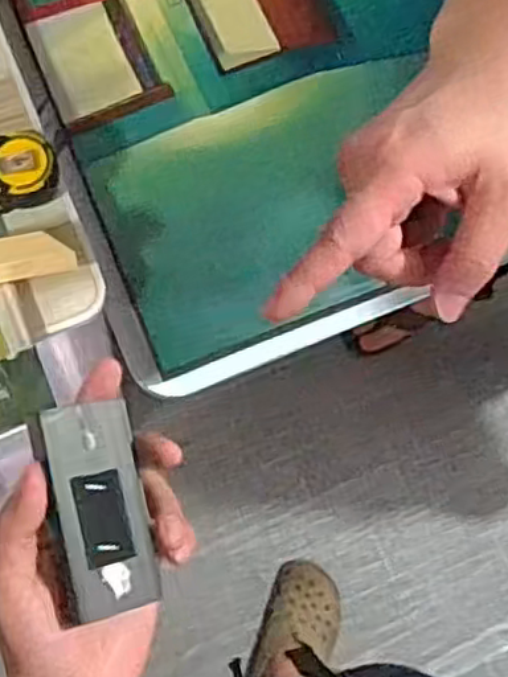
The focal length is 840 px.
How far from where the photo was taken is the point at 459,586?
1495 millimetres

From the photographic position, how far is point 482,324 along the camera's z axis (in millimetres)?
1560

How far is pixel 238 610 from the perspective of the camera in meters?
1.412

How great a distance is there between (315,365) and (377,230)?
1166 millimetres

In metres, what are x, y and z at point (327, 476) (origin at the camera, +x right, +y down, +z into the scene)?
(0.125, 0.239, 1.520)

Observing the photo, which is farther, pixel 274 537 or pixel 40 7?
pixel 274 537

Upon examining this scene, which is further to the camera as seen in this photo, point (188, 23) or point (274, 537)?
point (274, 537)

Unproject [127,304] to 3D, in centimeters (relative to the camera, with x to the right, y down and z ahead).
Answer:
(-12.8, -3.5, 83.7)

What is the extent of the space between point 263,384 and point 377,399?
0.211 m

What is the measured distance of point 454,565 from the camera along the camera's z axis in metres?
1.507

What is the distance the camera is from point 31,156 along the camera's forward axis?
28.66 inches

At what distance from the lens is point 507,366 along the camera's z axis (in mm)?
1575

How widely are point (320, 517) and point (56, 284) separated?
895mm

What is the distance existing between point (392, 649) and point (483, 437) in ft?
1.290

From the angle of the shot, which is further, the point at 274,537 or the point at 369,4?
the point at 274,537

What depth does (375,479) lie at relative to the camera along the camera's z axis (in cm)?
153.3

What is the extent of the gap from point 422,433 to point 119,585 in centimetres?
121.2

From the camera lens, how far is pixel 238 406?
58.77 inches

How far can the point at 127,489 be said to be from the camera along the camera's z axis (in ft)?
1.324

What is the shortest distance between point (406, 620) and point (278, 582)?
0.229 m

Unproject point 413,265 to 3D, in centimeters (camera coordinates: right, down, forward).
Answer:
(7.5, -3.6, 40.9)
